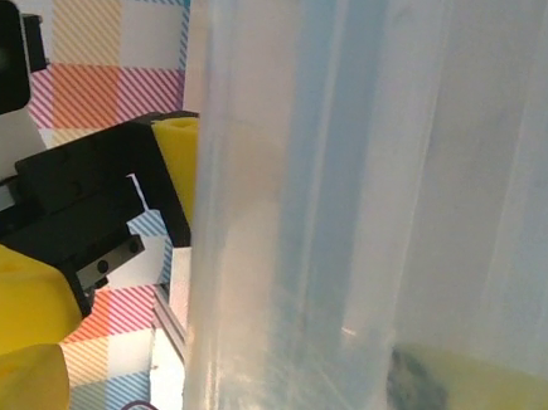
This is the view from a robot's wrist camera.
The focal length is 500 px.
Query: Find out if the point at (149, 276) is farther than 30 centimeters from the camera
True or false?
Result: true
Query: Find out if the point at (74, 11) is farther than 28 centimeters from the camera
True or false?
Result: true
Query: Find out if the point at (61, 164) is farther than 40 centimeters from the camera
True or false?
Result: false
